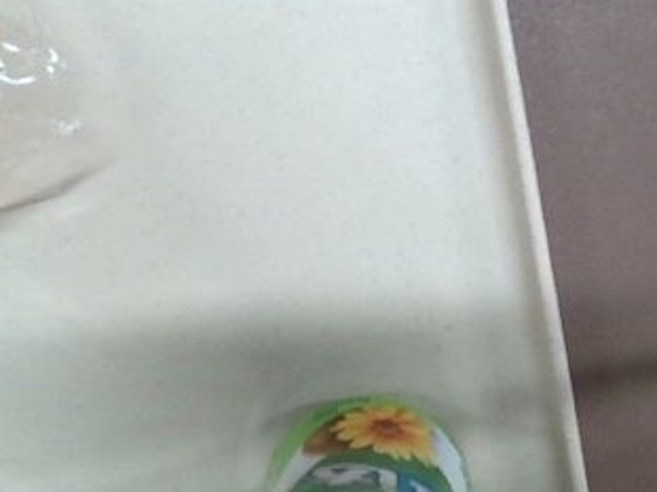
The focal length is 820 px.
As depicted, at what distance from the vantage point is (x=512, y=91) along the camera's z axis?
0.19 m

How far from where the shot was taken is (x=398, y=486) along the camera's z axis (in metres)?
0.16

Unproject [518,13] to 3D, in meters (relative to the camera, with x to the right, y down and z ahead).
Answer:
(0.046, -0.056, 0.197)

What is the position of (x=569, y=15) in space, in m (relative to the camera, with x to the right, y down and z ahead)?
(0.058, -0.056, 0.196)

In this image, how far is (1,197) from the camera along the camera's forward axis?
0.21m

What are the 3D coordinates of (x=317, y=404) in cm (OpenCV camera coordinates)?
(-0.2, 4.1, 20.7)

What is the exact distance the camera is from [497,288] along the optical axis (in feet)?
0.65

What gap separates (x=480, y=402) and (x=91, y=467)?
0.337 feet

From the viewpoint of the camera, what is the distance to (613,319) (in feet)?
0.66

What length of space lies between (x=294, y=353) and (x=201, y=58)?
0.08 m

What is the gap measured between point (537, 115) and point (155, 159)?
9.5 centimetres

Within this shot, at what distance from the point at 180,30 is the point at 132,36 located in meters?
0.01

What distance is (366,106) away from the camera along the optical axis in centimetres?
20.0

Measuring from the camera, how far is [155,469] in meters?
0.21

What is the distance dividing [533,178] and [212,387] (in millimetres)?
96

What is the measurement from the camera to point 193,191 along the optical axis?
0.678ft

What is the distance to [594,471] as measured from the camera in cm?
20.3

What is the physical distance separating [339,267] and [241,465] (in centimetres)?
5.8
